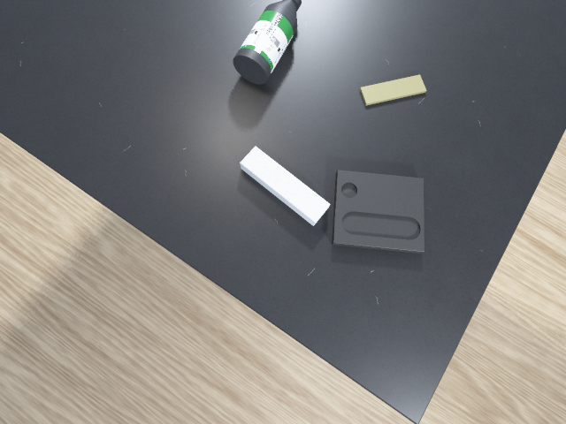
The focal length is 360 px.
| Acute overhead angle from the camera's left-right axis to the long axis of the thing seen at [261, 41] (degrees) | 64 |
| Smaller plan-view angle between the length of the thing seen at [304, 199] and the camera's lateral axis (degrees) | 39 |
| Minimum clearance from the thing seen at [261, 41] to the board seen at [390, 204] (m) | 0.184 |
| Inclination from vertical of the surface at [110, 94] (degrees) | 90 |
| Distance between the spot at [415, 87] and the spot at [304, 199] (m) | 0.281 |
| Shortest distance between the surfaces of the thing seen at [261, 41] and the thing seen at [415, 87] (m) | 0.139 |
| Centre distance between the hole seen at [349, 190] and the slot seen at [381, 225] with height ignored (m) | 0.070 |
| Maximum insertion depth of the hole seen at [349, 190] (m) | 0.005 |
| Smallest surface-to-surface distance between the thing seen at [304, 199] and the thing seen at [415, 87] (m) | 0.182 |
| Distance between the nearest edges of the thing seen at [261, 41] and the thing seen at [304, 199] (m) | 0.115 |
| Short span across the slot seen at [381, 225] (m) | 0.035 |
